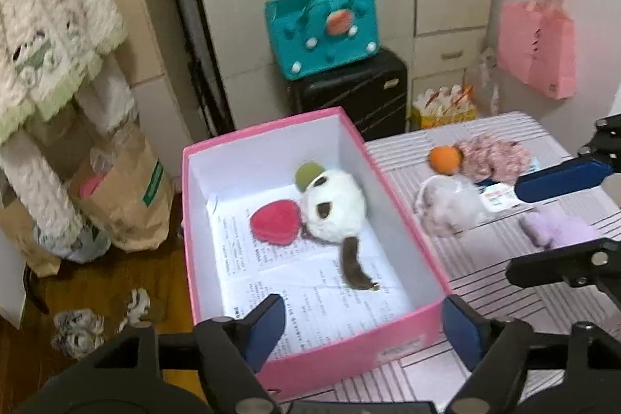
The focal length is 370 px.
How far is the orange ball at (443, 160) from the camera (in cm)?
53.2
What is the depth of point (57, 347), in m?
0.897
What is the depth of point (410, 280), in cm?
36.8
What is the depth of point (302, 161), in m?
0.486
